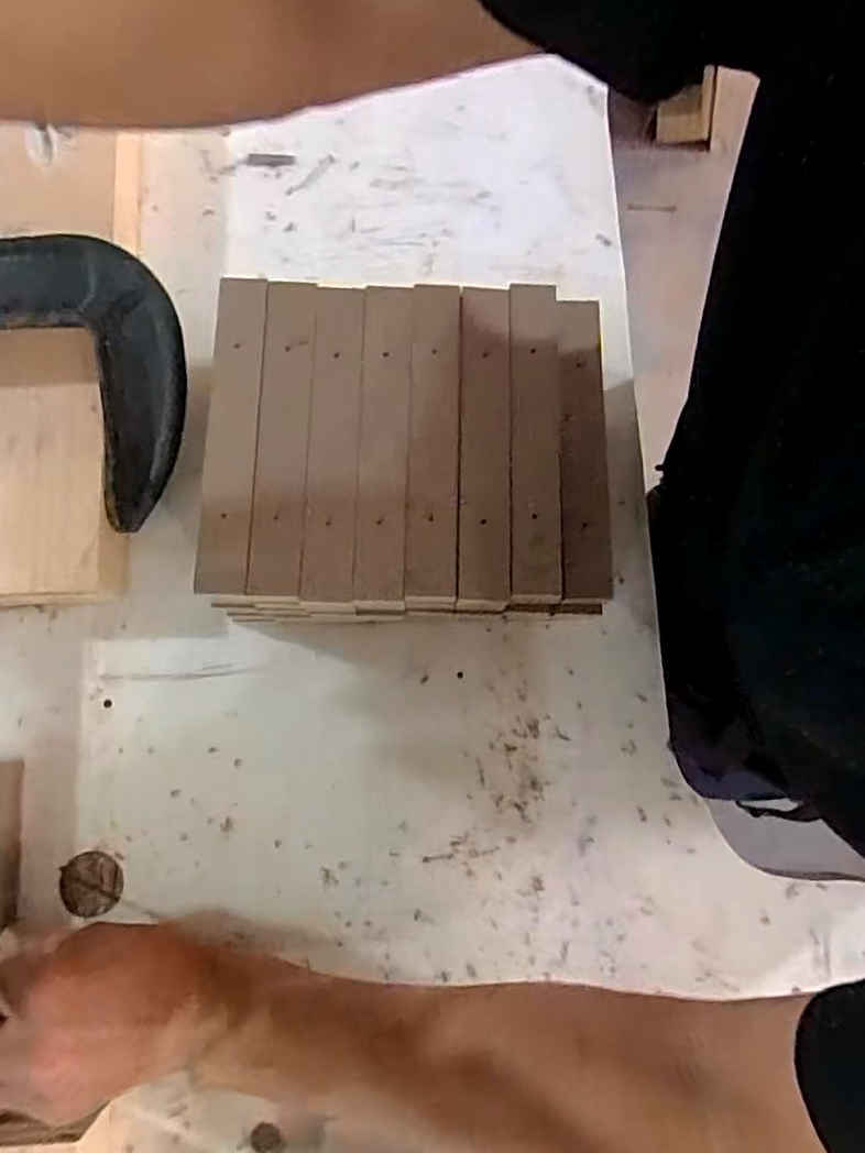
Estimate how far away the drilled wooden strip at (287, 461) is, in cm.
35.6
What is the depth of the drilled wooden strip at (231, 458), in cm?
35.6
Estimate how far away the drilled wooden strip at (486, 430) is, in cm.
35.8
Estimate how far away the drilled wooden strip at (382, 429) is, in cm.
35.5
